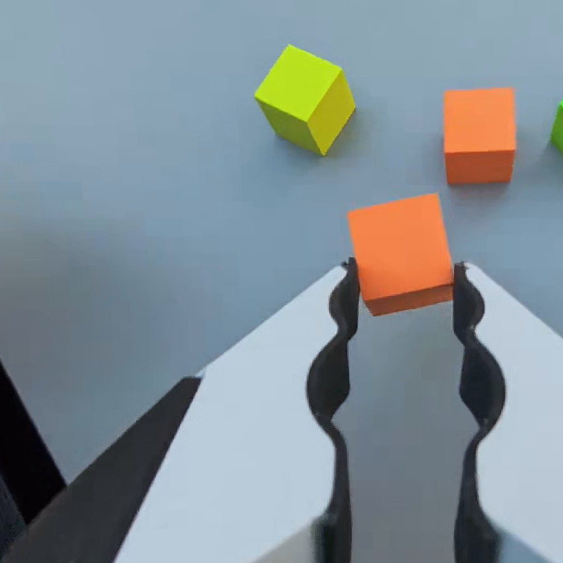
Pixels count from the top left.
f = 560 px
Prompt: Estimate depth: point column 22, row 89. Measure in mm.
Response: I'd say 300 mm.

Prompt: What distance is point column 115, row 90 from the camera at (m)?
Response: About 0.28 m.

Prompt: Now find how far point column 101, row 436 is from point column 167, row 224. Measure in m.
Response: That's roughly 0.09 m.

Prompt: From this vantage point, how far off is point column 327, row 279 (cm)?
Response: Roughly 12 cm.

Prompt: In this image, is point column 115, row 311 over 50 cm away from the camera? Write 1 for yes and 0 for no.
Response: 0

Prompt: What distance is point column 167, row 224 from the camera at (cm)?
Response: I'd say 25 cm.

